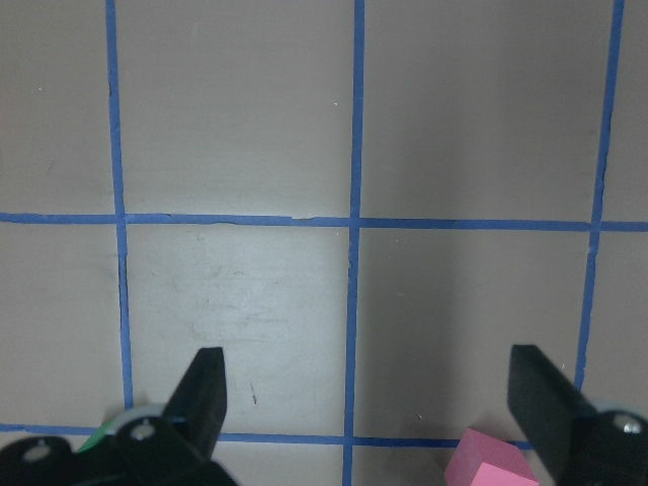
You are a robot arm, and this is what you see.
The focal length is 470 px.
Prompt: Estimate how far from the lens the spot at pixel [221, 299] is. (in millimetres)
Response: Estimated at 490 mm.

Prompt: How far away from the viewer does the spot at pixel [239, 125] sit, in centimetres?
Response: I'd say 46.2 cm.

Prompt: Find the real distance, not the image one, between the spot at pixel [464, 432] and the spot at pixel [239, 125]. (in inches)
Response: It comes to 15.5 in.

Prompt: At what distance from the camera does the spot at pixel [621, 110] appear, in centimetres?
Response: Maybe 45.1 cm.

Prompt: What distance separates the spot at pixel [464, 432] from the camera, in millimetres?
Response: It's roughly 503 mm from the lens.

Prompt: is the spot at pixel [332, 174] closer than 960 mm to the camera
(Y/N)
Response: Y

